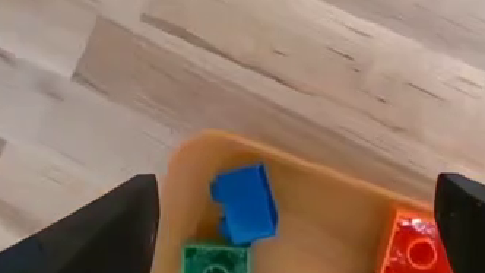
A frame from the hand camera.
Input: How much is the distance from the blue cube near (240, 189) to the orange tray near (311, 263) (mm)? Format: JSON
Output: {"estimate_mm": 62}
Input: What does the blue cube near (240, 189) measure across (mm)? Format: JSON
Output: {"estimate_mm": 23}
Input: Tell me how long the blue cube near (240, 189) is, end to end. Answer in mm. Format: JSON
Output: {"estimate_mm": 32}
